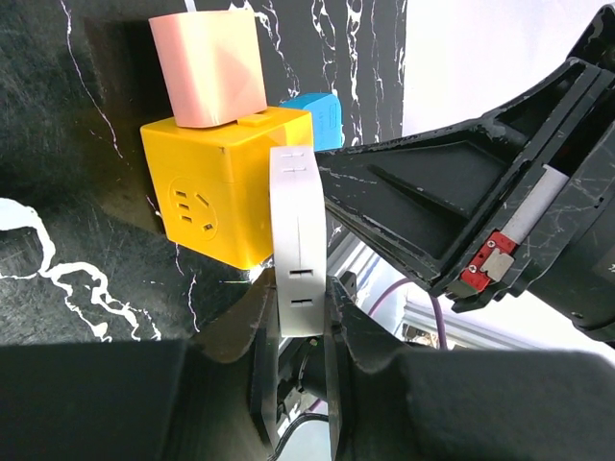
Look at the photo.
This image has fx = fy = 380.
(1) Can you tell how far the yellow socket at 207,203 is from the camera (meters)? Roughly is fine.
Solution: Close to 0.16 m.
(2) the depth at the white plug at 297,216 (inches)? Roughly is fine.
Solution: Its depth is about 5 in.
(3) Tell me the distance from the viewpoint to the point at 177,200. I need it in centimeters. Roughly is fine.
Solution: Depth: 17 cm.
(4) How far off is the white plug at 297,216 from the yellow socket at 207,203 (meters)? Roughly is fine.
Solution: approx 0.06 m
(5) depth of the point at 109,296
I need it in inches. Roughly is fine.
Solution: The point at 109,296 sits about 7 in away.
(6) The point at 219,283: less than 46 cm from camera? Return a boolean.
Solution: True
